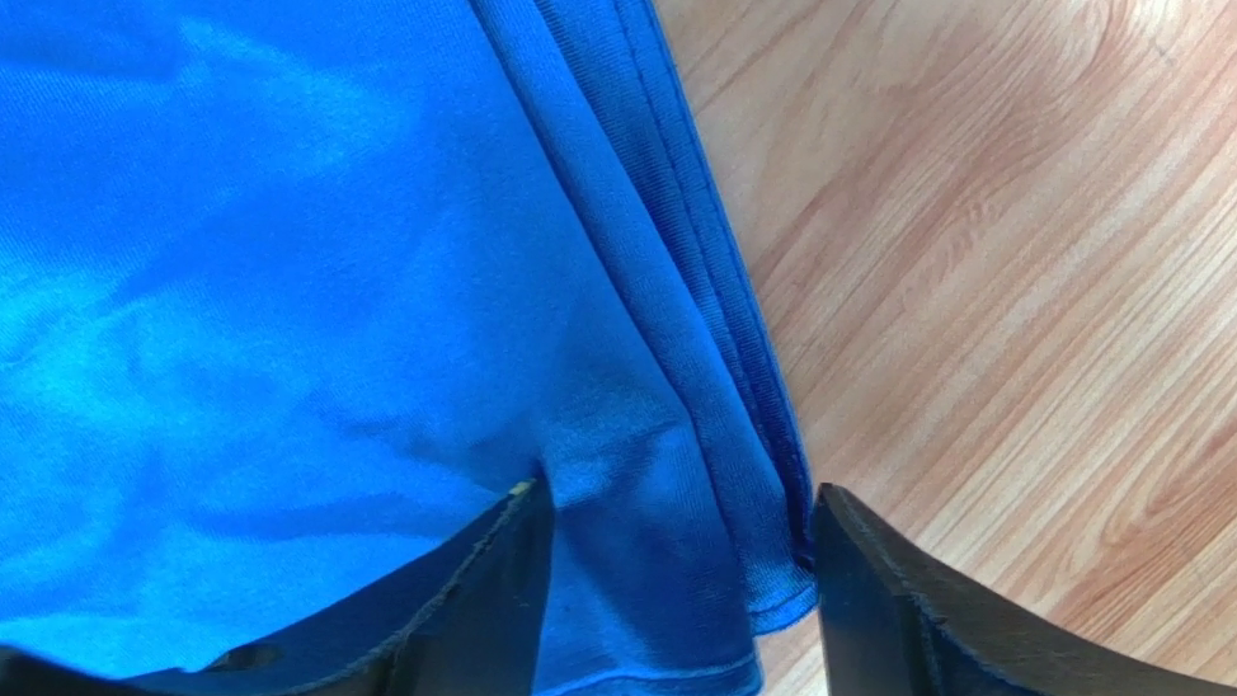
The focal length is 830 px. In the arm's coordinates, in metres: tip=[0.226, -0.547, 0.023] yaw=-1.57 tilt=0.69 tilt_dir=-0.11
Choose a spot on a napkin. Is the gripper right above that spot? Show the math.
Napkin: pixel (245, 280)
Spot straight below the gripper: (681, 500)
Gap right in the picture ≈ -0.074 m
Gap up in the picture ≈ 0.040 m
Picture right, in the arm's axes = (cos(yaw), sin(yaw)) = (cos(-1.57), sin(-1.57)) = (0.001, -1.000)
Picture up, in the arm's axes = (-sin(yaw), cos(yaw)) = (1.000, 0.001)
Move = gap right * picture right + gap up * picture up = -0.074 * (0.001, -1.000) + 0.040 * (1.000, 0.001) = (0.040, 0.074) m
Target = tip + move = (0.226, -0.547) + (0.040, 0.074) = (0.266, -0.473) m
Length of the move = sqrt(0.040^2 + 0.074^2) = 0.084 m
Lined up (within 0.02 m)? 0.084 >= 0.02, so no
